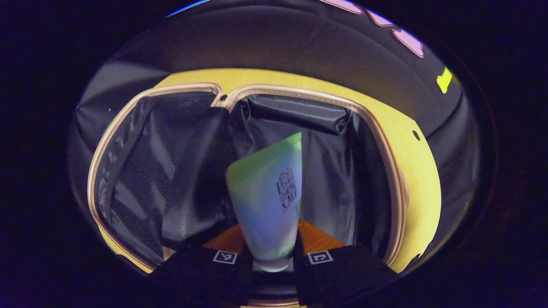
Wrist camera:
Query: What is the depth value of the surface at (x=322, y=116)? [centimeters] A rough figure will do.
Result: 21cm
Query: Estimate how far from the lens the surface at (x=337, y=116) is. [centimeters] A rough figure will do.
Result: 21cm
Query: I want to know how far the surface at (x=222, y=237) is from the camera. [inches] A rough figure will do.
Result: 3in
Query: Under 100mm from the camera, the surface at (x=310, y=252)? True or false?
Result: true
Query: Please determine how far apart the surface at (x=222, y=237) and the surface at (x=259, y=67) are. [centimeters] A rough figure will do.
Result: 43cm
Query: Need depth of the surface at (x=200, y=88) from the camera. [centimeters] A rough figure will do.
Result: 18cm
